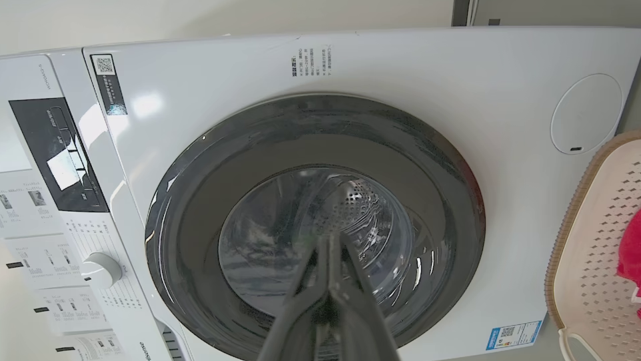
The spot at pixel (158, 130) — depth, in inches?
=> 18.1 in.
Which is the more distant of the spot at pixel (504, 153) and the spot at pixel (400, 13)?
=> The spot at pixel (400, 13).
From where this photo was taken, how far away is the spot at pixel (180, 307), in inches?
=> 20.6 in.
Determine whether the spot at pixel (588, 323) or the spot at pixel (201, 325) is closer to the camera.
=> The spot at pixel (588, 323).
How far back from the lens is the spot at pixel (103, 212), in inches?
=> 20.5 in.
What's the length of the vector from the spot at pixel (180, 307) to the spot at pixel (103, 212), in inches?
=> 7.6 in.
